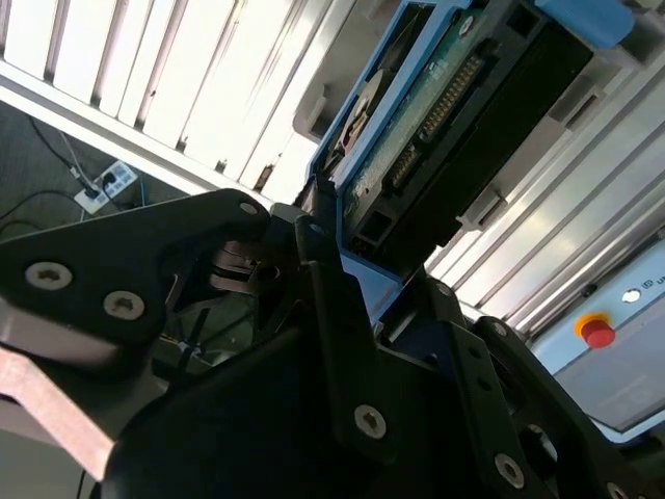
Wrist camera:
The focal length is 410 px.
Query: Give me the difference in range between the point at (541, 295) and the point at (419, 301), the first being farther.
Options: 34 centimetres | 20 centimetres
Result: 34 centimetres
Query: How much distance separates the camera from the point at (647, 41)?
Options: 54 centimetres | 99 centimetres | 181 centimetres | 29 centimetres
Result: 29 centimetres
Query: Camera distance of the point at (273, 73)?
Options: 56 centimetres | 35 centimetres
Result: 35 centimetres
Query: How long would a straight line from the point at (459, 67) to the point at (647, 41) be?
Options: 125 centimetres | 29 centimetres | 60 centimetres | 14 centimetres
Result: 29 centimetres
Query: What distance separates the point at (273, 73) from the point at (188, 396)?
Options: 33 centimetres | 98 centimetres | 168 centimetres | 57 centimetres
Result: 33 centimetres
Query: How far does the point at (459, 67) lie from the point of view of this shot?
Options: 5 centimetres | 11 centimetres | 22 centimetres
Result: 11 centimetres
